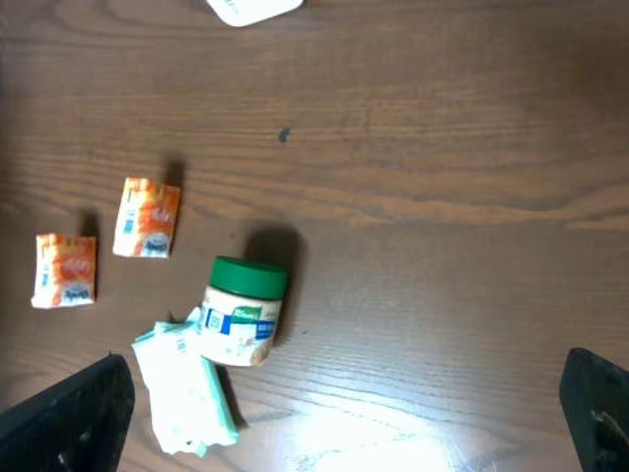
If the photo is rotated 180 degrees, on which side of the green-lidded jar does the packet near 147,218 appear, right or left? -> right
If the packet near 147,218 started tipping sideways toward the green-lidded jar, which side of the packet near 147,218, right or left as the camera sees it, would need a brace? -> right
